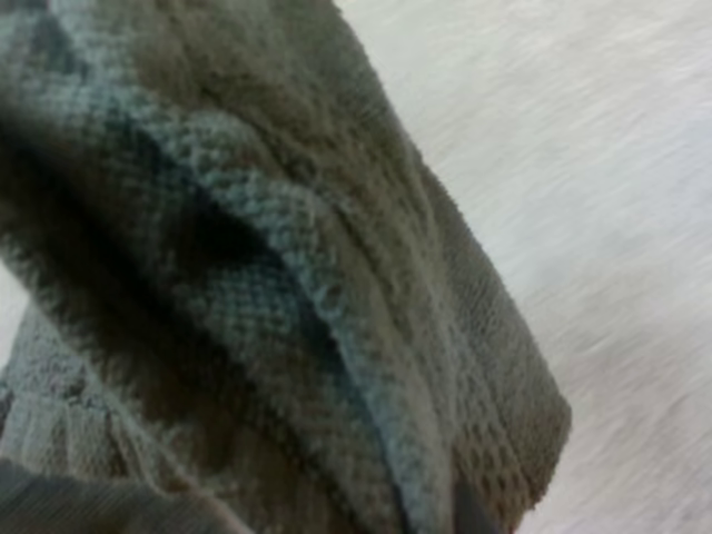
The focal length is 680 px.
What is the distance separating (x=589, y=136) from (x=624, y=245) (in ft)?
0.146

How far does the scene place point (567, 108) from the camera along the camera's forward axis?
0.865 ft

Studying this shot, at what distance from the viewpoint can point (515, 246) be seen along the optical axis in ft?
0.876

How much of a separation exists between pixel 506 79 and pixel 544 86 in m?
0.015

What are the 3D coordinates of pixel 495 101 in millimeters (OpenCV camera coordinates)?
(48, -69, 266)

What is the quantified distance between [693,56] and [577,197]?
68 mm

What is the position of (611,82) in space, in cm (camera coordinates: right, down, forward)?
(9.2, -7.5, 26.2)

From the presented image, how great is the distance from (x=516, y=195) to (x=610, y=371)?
0.077 meters

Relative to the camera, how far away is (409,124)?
0.881ft

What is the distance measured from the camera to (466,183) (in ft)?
0.878

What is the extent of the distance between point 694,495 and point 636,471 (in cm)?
2.3

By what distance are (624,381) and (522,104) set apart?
4.52 inches

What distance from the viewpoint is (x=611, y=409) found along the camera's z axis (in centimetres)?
26.5

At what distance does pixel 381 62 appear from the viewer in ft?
0.884

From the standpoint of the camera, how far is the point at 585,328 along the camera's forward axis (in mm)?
265

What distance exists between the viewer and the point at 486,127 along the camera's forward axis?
0.266 m

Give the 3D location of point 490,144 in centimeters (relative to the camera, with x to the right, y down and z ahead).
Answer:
(4.6, -5.3, 26.6)

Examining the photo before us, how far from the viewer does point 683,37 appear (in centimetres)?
26.0
